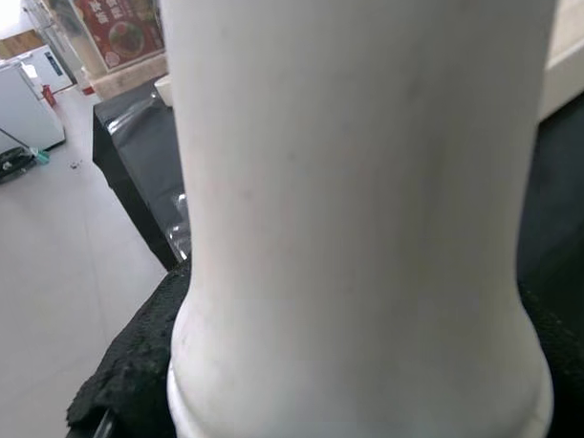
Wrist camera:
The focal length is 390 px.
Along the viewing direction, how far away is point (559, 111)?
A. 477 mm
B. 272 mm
B
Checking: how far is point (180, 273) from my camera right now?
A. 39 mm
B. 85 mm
B
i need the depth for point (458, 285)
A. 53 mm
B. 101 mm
A
